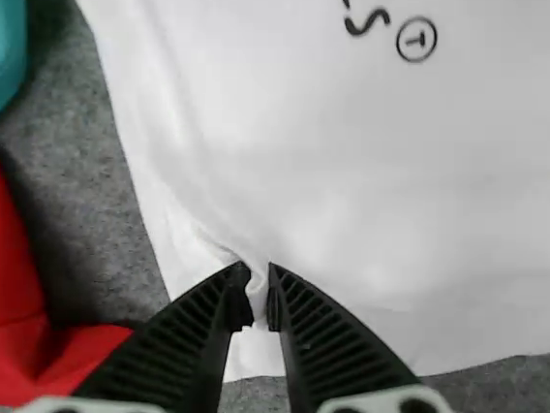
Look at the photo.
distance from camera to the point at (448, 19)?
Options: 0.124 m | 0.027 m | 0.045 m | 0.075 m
0.124 m
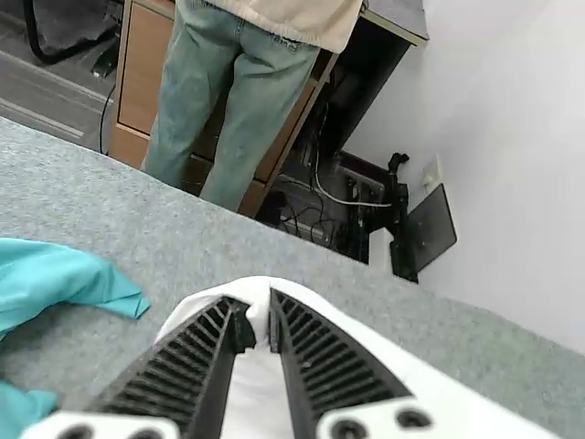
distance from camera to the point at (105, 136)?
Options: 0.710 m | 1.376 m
1.376 m
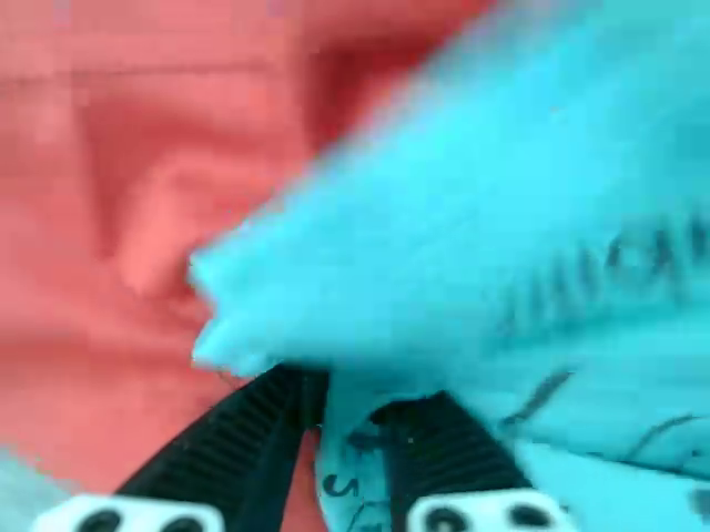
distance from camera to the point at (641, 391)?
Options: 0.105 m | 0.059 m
0.105 m
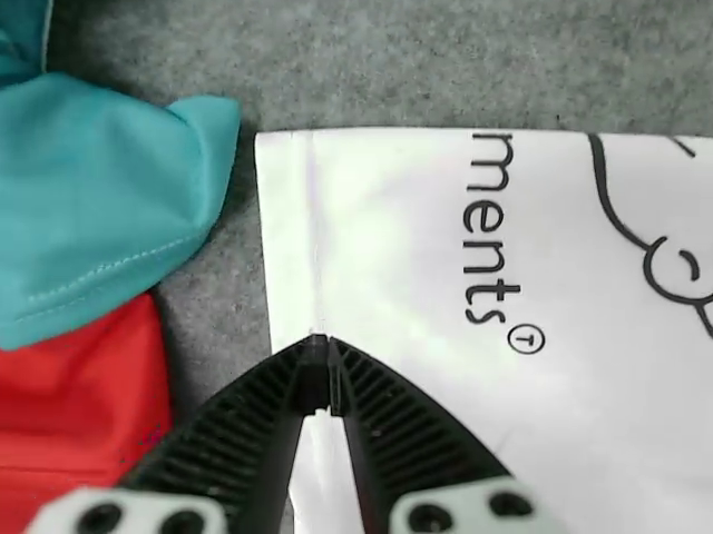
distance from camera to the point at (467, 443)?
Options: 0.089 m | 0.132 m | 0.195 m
0.089 m
